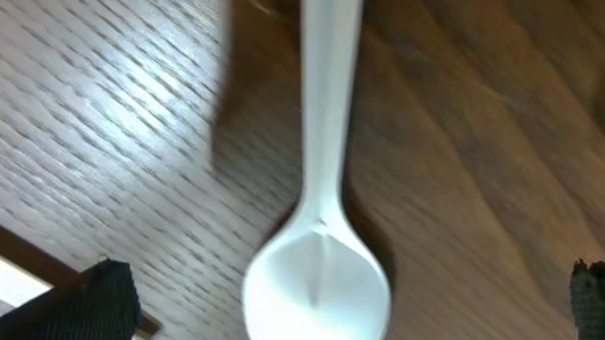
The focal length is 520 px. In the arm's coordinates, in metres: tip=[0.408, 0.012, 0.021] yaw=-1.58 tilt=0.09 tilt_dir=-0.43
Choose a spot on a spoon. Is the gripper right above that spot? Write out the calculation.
Spoon: at (315, 282)
Where the gripper would land: (340, 202)
Error right in the image ≈ -0.007 m
Error up in the image ≈ -0.023 m
Image right, in the arm's axes = (cos(yaw), sin(yaw)) = (cos(-1.58), sin(-1.58)) = (-0.009, -1.000)
Image up, in the arm's axes = (-sin(yaw), cos(yaw)) = (1.000, -0.009)
Move = error right × image right + error up × image up = -0.007 × (-0.009, -1.000) + (-0.023) × (1.000, -0.009) = (-0.023, 0.007) m
Target = tip + move = (0.408, 0.012) + (-0.023, 0.007) = (0.385, 0.019) m
Length of the move = √((-0.023)² + 0.007²) = 0.024 m
Lined up (within 0.02 m)? 0.024 ≥ 0.02, so no
